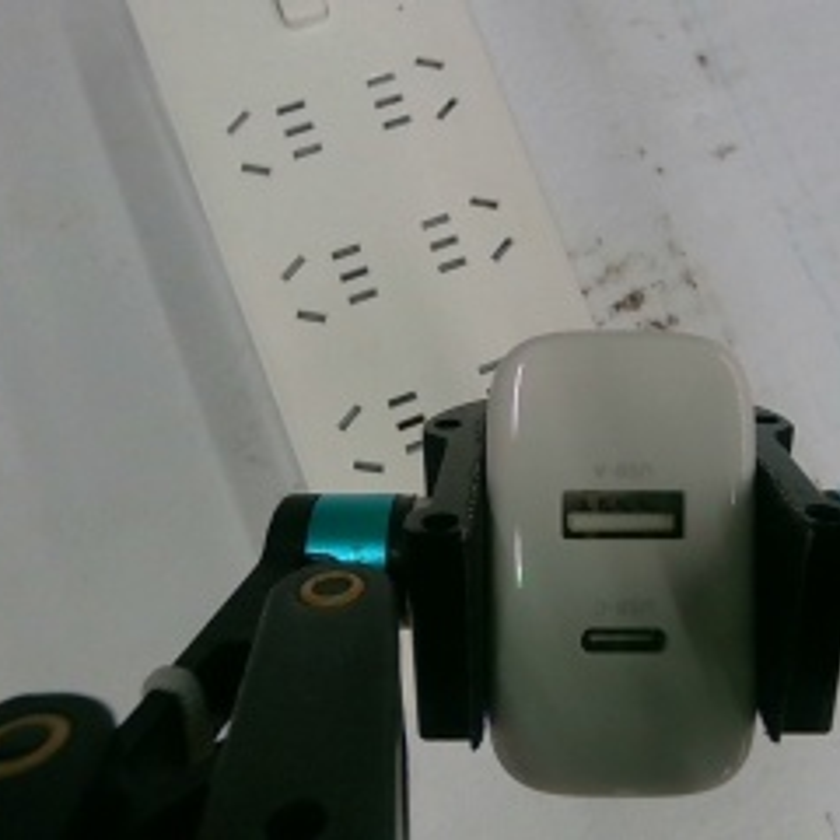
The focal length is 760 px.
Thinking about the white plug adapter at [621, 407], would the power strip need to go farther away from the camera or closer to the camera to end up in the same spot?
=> Closer.
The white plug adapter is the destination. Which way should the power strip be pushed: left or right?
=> Right.
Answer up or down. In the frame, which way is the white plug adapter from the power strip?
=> Down.
